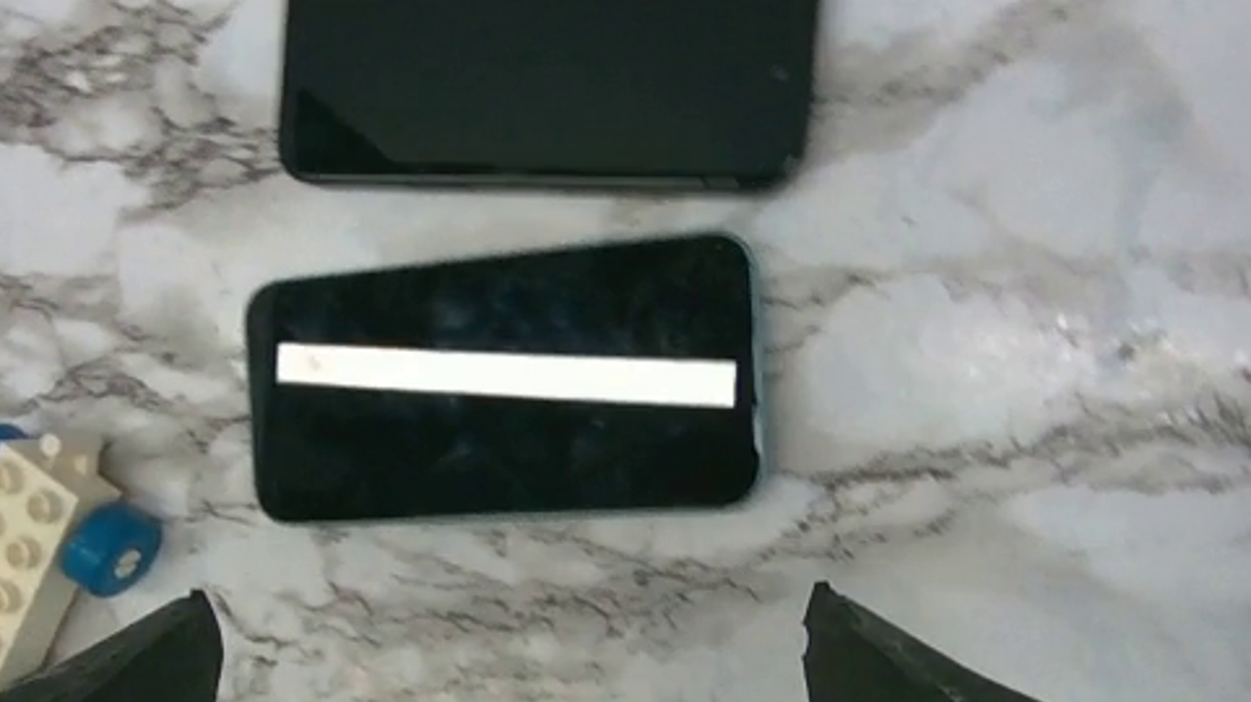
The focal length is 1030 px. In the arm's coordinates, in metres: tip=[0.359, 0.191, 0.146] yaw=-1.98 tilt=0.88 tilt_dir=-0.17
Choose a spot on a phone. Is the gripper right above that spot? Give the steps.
Phone: at (599, 45)
Spot straight below the gripper: (664, 544)
Offset right in the picture ≈ -0.013 m
Offset up in the picture ≈ 0.130 m
Picture right, in the arm's axes = (cos(yaw), sin(yaw)) = (cos(-1.98), sin(-1.98)) = (-0.398, -0.917)
Picture up, in the arm's axes = (-sin(yaw), cos(yaw)) = (0.917, -0.398)
Move = offset right × picture right + offset up × picture up = -0.013 × (-0.398, -0.917) + 0.130 × (0.917, -0.398) = (0.124, -0.040) m
Goal = tip + move = (0.359, 0.191) + (0.124, -0.040) = (0.483, 0.151) m
Length of the move = √(0.124² + (-0.040)²) = 0.130 m
Lined up (within 0.02 m)? 0.130 ≥ 0.02, so no
